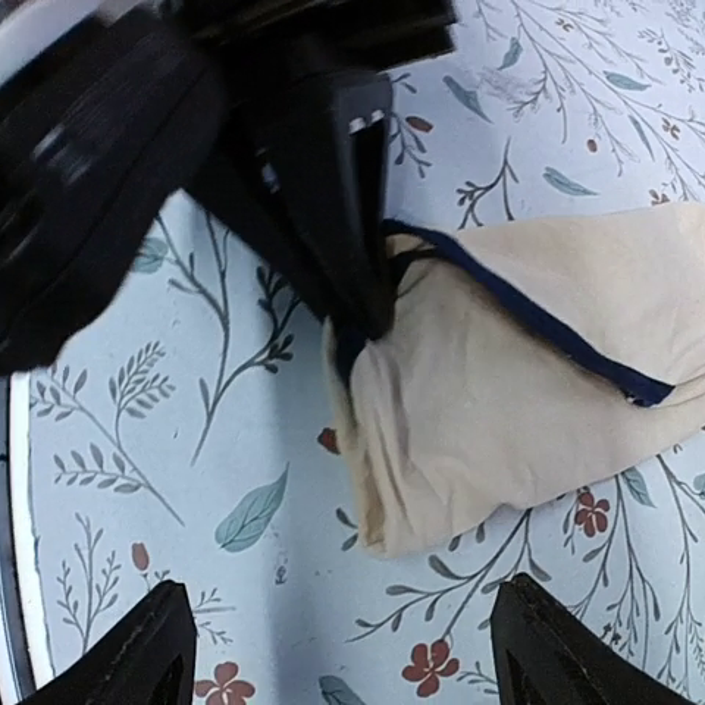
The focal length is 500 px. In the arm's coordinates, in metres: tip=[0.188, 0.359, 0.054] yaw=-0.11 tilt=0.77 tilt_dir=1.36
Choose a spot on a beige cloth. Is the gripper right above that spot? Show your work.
Beige cloth: at (467, 417)
Where the gripper would land: (327, 576)
Offset right in the picture: about 0.043 m
Offset up in the picture: about 0.047 m
Picture right, in the arm's axes = (cos(yaw), sin(yaw)) = (cos(-0.11), sin(-0.11)) = (0.994, -0.110)
Picture up, in the arm's axes = (-sin(yaw), cos(yaw)) = (0.110, 0.994)
Move = offset right * picture right + offset up * picture up = 0.043 * (0.994, -0.110) + 0.047 * (0.110, 0.994) = (0.048, 0.042) m
Goal = tip + move = (0.188, 0.359) + (0.048, 0.042) = (0.236, 0.401) m
Distance to move = sqrt(0.048^2 + 0.042^2) = 0.064 m
Lined up (within 0.02 m)? 0.064 >= 0.02, so no
